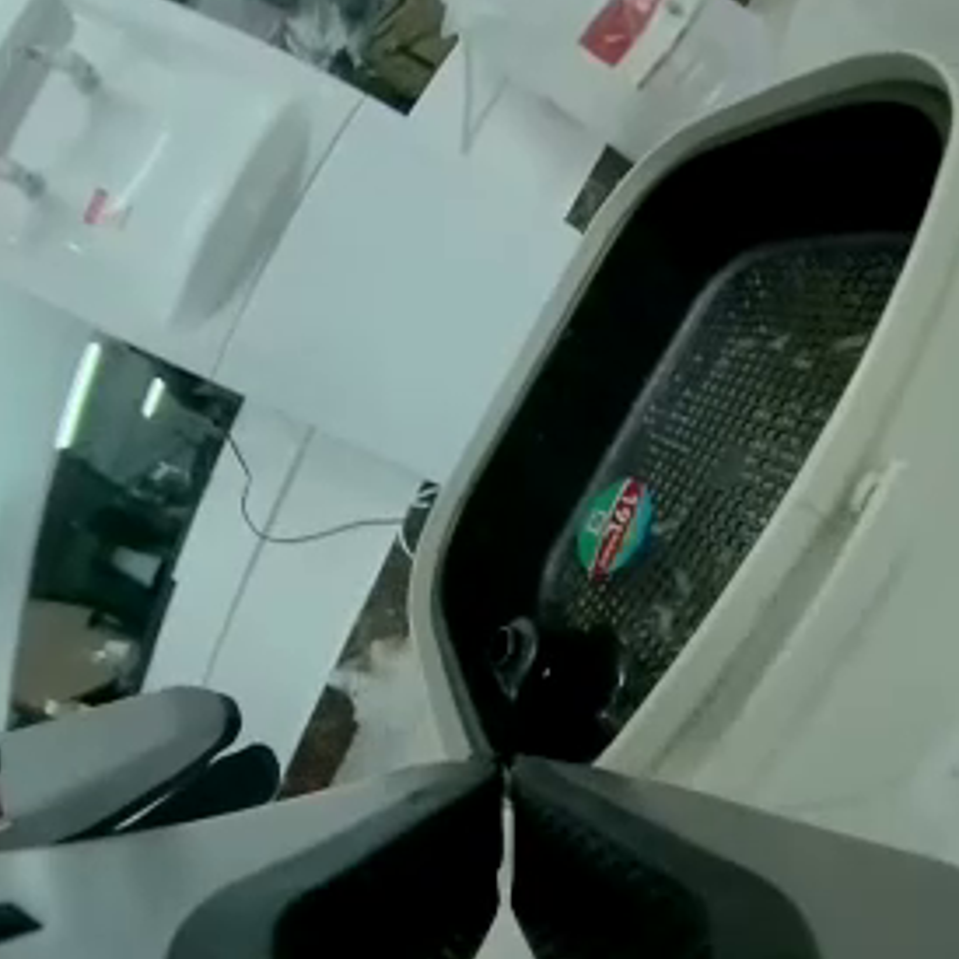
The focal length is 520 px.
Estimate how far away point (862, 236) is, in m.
0.185
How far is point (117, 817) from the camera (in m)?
0.126
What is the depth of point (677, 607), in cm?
21.1
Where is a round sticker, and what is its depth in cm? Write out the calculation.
Location: (617, 526)
Opposite edges: (592, 576), (638, 482)
Span in the image = √((638 − 592)² + (576 − 482)²) = 105 px
Physical span ≈ 5.2 cm
Distance from the camera = focal length × physical span ÷ span in the image = 520 × 5.2 ÷ 105 = 25.8 cm
